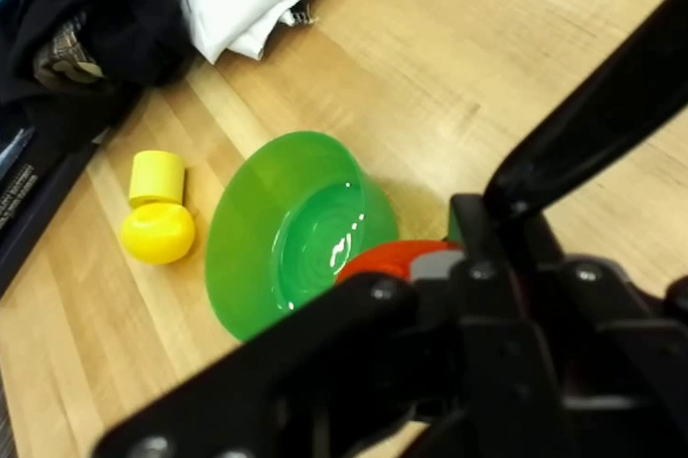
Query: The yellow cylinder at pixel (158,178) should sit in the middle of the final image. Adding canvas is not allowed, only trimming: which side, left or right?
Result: right
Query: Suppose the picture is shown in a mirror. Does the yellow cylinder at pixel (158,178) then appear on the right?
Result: yes
